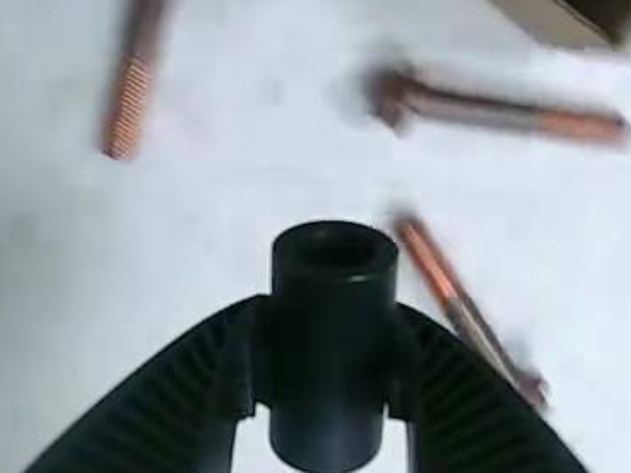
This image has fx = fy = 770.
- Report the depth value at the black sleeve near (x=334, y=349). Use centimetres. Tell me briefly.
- 12 cm.
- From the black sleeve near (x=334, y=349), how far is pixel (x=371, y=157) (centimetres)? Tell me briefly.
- Estimated: 10 cm.
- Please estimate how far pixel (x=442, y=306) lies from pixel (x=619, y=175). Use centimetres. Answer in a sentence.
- That's roughly 6 cm.
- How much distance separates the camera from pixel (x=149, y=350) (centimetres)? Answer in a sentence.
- It's about 23 cm away.
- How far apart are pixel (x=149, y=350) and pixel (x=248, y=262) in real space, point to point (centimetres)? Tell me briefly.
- Somewhere around 4 cm.
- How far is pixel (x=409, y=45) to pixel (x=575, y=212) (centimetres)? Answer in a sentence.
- The distance is about 7 cm.
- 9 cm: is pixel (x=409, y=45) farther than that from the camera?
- yes
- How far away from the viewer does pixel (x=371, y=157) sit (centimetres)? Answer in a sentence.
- I'd estimate 22 cm.
